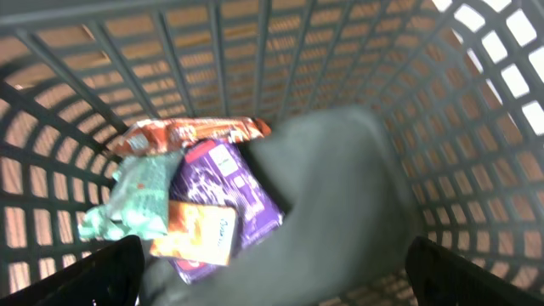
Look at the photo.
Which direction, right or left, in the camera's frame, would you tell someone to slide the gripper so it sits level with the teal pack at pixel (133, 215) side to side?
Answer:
left
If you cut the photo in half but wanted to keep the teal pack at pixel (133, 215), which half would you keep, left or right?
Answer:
left
